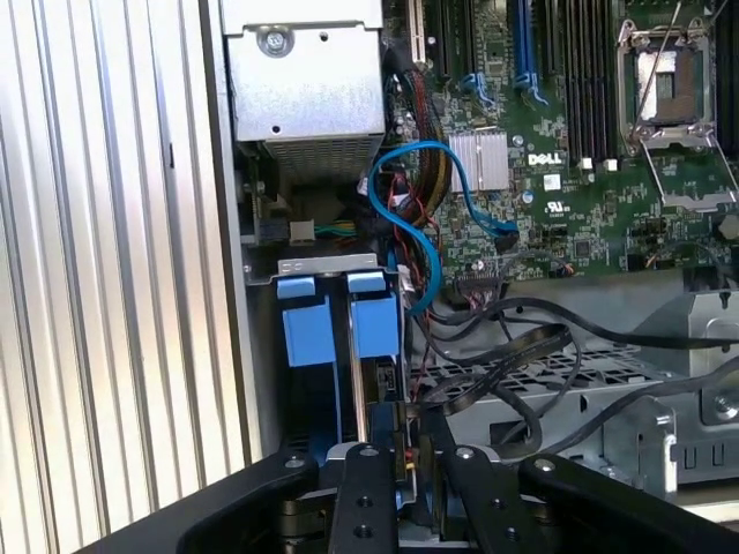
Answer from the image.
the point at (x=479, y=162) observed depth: 34 cm.
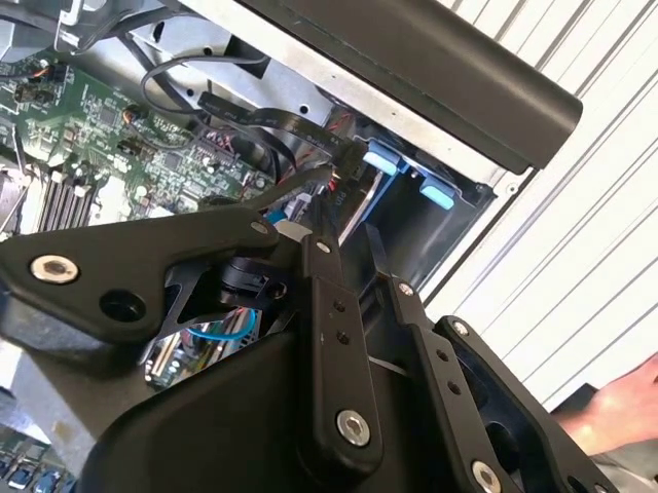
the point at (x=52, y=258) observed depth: 7 cm.
